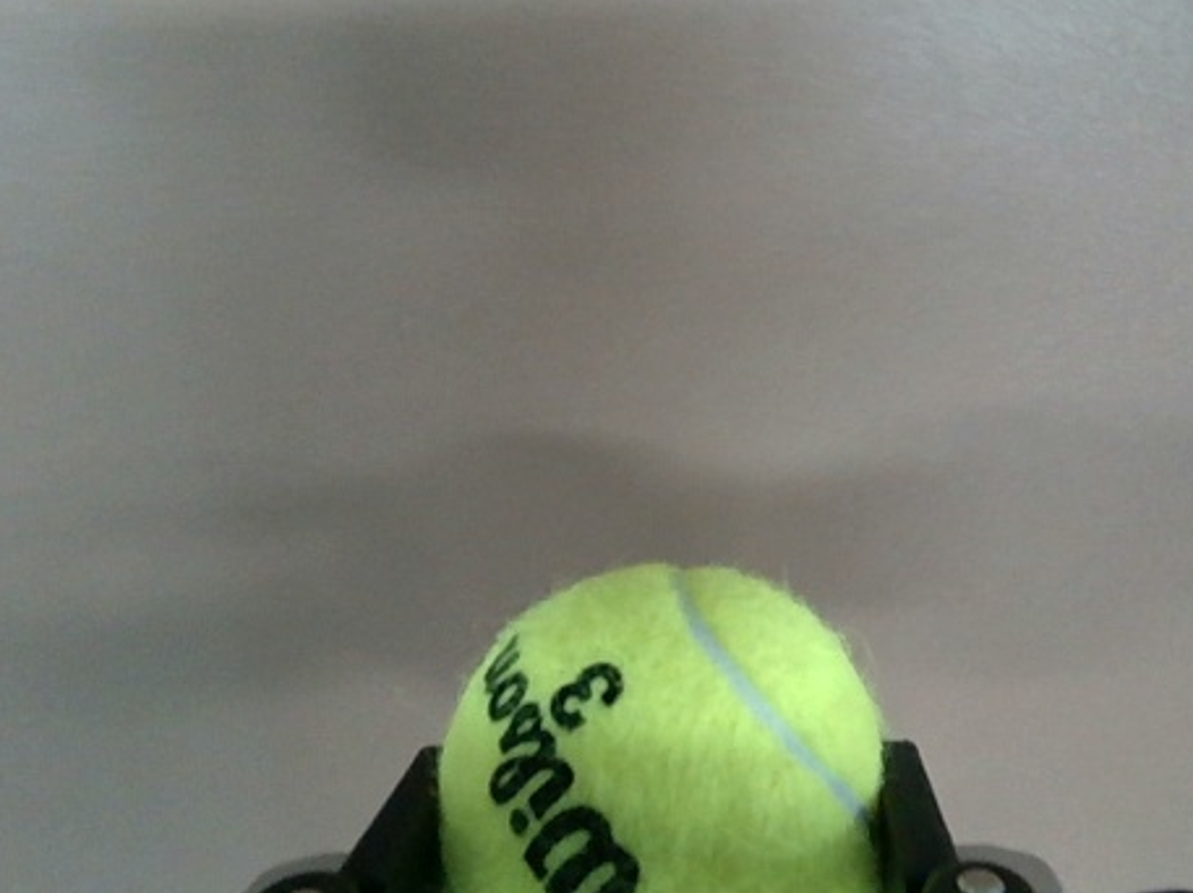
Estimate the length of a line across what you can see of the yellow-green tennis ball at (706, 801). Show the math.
Physical size ~ 5.7 cm
Opposite edges: (442, 801), (875, 801)
Size in pixels = 875 - 442 = 433 px
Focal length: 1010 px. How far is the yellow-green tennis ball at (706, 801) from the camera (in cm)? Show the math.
Distance from the camera = focal length * physical size / size in pixels = 1010 * 5.7 / 433 = 13.3 cm
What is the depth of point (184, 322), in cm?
21.2
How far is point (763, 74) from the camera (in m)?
0.20
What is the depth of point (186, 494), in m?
0.23
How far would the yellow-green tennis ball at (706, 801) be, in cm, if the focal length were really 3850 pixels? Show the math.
Distance from the camera = focal length * physical size / size in pixels = 3850 * 5.7 / 433 = 50.7 cm
